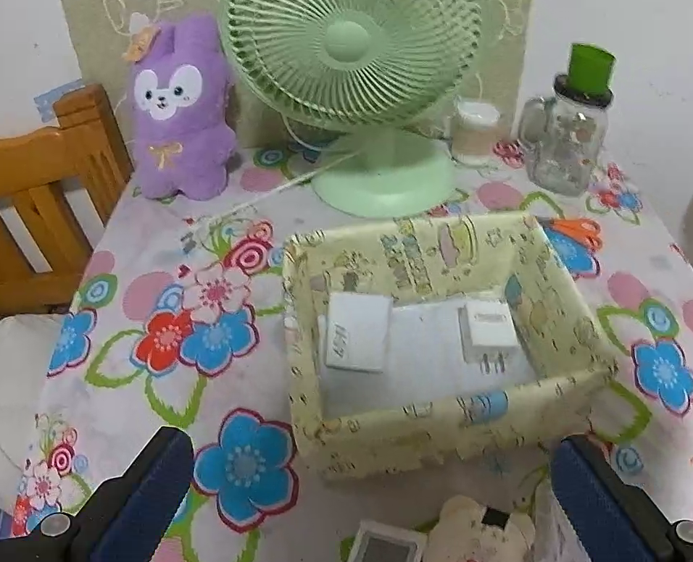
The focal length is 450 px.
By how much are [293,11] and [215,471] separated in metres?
0.345

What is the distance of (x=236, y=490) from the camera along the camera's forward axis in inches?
11.39

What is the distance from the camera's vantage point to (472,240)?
0.339 metres

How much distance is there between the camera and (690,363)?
1.082ft

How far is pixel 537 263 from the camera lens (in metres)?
0.317

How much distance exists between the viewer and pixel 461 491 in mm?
282

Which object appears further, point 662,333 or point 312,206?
point 312,206

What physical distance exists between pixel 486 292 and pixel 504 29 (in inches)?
14.30

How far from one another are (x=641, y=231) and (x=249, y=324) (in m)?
0.464

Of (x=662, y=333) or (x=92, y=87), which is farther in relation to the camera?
(x=92, y=87)

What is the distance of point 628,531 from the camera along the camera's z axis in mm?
61

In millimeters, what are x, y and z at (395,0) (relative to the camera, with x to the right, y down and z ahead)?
(32, -202, 272)

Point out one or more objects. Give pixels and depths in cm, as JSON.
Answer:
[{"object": "purple plush", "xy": [180, 111], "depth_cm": 45.6}, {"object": "bear-shaped disc", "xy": [477, 550], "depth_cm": 24.4}, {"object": "cotton-swab jar", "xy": [477, 129], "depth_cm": 50.9}, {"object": "green desk fan", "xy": [357, 46], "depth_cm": 30.2}, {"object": "yellow patterned box", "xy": [437, 437], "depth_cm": 23.6}, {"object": "green lid", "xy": [591, 70], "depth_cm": 38.9}]

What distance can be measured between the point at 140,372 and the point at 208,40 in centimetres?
37.1

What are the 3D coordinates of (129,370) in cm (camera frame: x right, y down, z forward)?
(-19.7, 7.8, 36.3)

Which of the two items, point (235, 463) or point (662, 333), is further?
point (662, 333)

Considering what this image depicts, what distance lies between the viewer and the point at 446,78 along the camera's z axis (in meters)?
0.336

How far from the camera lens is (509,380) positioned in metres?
0.324
